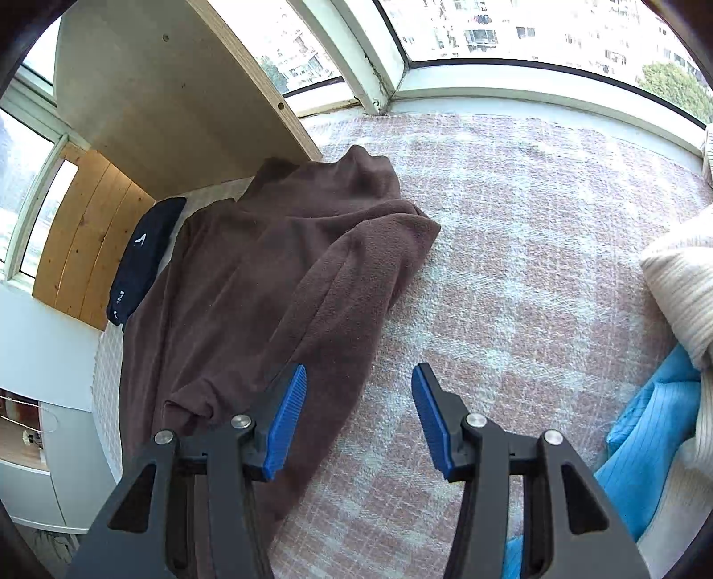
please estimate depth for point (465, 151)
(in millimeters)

It's roughly 182 mm from the lens.

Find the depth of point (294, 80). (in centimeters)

Somewhere near 27.1 cm.

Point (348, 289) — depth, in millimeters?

Looks like 154 mm.

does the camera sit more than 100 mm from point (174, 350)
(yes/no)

yes

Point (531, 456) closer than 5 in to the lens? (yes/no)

yes

